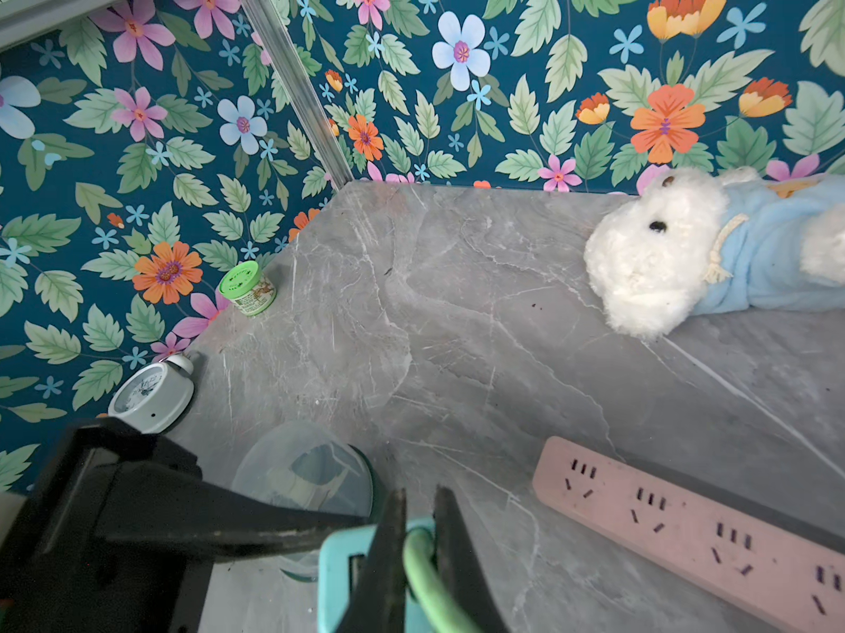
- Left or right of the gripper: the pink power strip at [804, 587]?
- Right
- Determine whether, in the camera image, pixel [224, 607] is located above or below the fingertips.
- Below
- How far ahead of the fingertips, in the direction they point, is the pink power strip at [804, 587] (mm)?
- 44 millimeters
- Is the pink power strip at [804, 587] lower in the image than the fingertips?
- Yes
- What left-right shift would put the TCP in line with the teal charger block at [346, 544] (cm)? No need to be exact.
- 2 centimeters to the left
